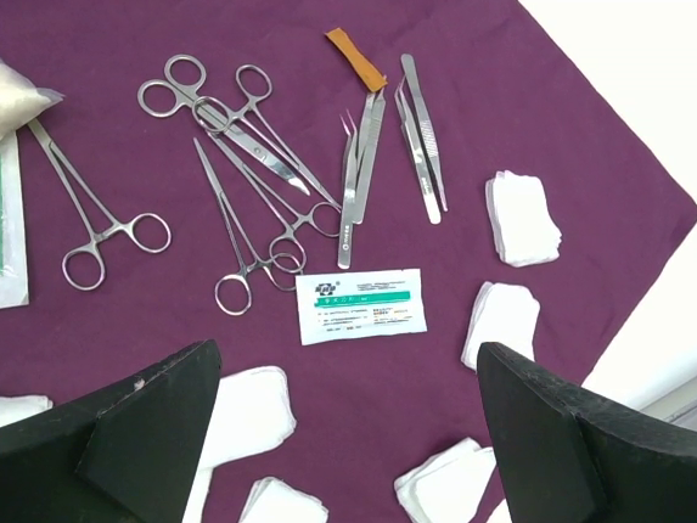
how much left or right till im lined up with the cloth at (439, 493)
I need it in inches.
right: 2.3 in
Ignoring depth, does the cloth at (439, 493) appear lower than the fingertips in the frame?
yes
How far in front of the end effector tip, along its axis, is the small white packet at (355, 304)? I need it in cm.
13.2 cm
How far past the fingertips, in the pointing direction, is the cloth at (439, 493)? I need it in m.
0.021 m
